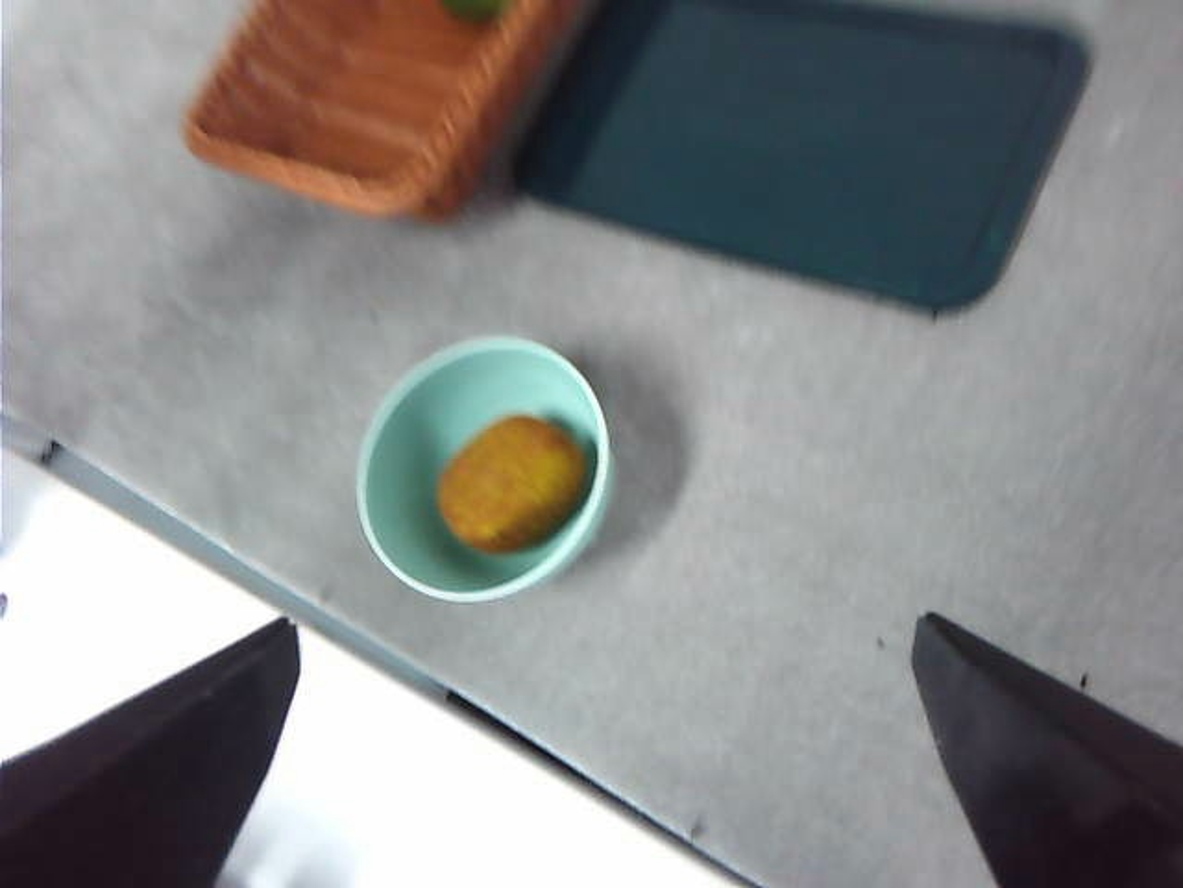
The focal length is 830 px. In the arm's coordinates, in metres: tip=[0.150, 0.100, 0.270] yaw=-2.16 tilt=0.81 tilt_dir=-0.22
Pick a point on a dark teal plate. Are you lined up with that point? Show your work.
Dark teal plate: at (843, 143)
Where the gripper would land if it went straight down: (818, 727)
Gap right in the image: about 0.036 m
Gap up in the image: about 0.275 m
Image right, in the arm's axes = (cos(yaw), sin(yaw)) = (cos(-2.16), sin(-2.16)) = (-0.556, -0.831)
Image up, in the arm's axes = (-sin(yaw), cos(yaw)) = (0.831, -0.556)
Move = gap right * image right + gap up * image up = 0.036 * (-0.556, -0.831) + 0.275 * (0.831, -0.556) = (0.209, -0.183) m
Goal = tip + move = (0.150, 0.100) + (0.209, -0.183) = (0.359, -0.083) m
Distance to move = sqrt(0.209^2 + (-0.183)^2) = 0.278 m
Lined up (within 0.02 m)? 0.278 >= 0.02, so no
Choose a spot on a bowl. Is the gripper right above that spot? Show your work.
Bowl: at (474, 383)
Where the gripper would land if it went straight down: (818, 727)
Gap right in the image: about -0.146 m
Gap up in the image: about 0.156 m
Image right, in the arm's axes = (cos(yaw), sin(yaw)) = (cos(-2.16), sin(-2.16)) = (-0.556, -0.831)
Image up, in the arm's axes = (-sin(yaw), cos(yaw)) = (0.831, -0.556)
Move = gap right * image right + gap up * image up = -0.146 * (-0.556, -0.831) + 0.156 * (0.831, -0.556) = (0.211, 0.035) m
Goal = tip + move = (0.150, 0.100) + (0.211, 0.035) = (0.361, 0.135) m
Distance to move = sqrt(0.211^2 + 0.035^2) = 0.214 m
Lined up (within 0.02 m)? 0.214 >= 0.02, so no
